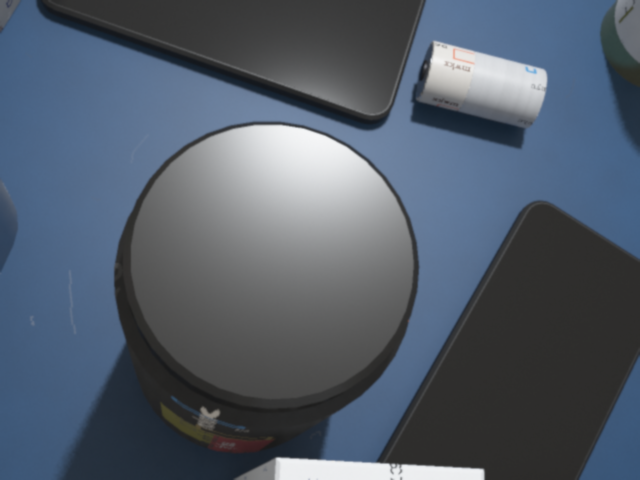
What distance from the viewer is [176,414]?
0.267 m

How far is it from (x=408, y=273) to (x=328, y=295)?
0.071 ft

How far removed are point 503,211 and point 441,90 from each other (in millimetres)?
58

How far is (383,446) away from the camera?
34.9cm

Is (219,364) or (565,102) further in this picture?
(565,102)

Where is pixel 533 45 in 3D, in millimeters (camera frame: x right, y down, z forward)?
(98, -89, 411)

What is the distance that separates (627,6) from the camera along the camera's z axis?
393 mm

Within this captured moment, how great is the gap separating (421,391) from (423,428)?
0.014m

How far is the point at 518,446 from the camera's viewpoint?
34.8 centimetres

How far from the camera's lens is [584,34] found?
41.7 centimetres

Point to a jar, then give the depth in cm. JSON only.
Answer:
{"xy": [263, 283], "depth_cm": 22.1}

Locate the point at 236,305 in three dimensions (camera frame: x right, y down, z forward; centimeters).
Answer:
(-2.0, 1.6, 21.9)

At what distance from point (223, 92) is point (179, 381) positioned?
0.185 metres

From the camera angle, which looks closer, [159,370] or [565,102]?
[159,370]

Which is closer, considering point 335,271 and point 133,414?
point 335,271

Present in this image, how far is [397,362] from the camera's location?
1.178 feet

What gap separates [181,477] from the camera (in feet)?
1.096

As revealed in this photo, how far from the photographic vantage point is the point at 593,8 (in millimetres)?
422
